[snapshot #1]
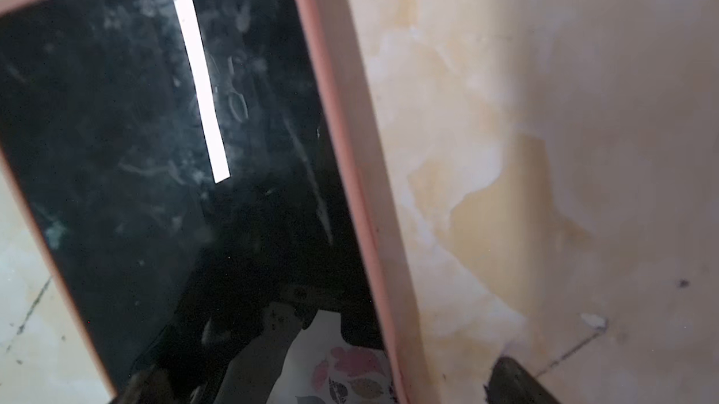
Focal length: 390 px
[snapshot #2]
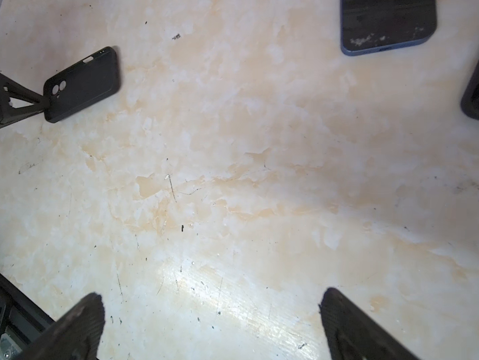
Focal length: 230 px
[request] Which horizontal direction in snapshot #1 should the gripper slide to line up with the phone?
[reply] Left.
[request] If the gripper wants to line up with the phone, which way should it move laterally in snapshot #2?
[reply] Right.
